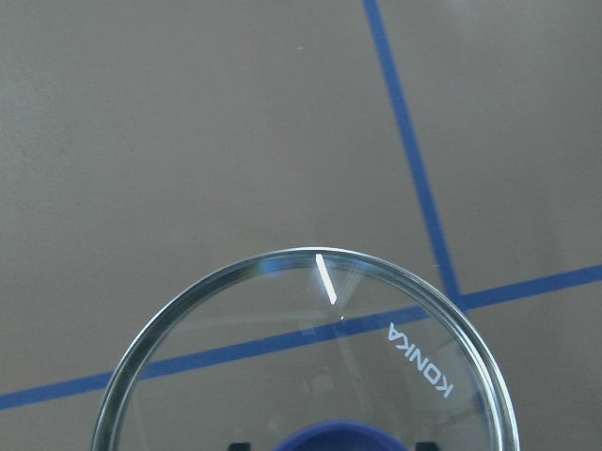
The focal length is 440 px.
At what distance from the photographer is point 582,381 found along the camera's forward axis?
278 millimetres

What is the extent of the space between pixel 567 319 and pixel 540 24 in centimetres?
20.8

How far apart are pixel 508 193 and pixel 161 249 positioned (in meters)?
0.244

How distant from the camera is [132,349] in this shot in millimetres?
201

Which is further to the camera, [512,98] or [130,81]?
[130,81]

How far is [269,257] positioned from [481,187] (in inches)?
6.48

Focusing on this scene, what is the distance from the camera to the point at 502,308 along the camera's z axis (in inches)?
11.32

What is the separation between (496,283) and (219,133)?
0.715ft

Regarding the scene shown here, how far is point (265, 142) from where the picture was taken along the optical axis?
31.4 cm

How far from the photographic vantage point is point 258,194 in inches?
12.18

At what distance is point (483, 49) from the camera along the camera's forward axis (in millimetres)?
313

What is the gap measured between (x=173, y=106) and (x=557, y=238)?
284 mm

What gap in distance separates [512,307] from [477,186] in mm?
84

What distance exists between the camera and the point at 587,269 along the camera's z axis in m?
0.287

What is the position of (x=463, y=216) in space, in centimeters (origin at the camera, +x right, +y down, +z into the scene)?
(11.0, -0.7, 29.7)

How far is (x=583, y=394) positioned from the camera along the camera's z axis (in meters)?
0.277

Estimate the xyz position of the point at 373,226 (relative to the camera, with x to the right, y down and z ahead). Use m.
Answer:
(0.050, 0.000, 0.301)

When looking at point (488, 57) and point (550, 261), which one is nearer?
point (550, 261)

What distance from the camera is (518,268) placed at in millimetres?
290

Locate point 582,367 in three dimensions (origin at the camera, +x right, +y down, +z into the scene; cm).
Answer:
(18.1, 9.0, 27.9)
